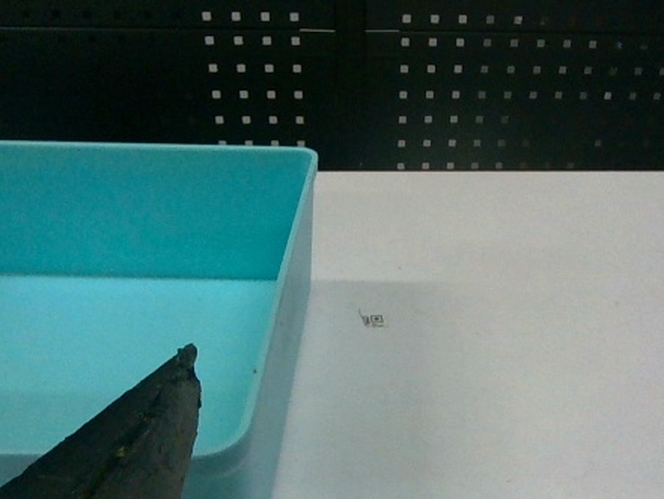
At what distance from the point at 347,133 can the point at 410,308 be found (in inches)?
18.56

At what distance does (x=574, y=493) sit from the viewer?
30.0 centimetres

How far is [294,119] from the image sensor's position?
0.835 m

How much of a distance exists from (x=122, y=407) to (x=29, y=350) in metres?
0.349

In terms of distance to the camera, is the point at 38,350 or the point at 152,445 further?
the point at 38,350

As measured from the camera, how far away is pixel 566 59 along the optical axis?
0.751 meters

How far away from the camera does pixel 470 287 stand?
43.6cm

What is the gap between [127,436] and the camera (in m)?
0.081

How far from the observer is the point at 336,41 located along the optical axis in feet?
2.544

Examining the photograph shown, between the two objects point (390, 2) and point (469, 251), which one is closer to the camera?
point (469, 251)

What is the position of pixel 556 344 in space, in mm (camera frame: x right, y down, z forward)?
(148, 63, 385)

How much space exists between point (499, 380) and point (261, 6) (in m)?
0.582

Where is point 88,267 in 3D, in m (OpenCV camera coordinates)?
(-0.172, 0.013, 0.447)

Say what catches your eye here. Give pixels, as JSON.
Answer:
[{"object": "turquoise tub", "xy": [98, 244]}]

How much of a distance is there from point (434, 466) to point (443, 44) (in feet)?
1.993

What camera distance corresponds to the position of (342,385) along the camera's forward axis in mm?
365

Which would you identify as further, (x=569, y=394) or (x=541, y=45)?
(x=541, y=45)

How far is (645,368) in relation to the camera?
0.364 metres
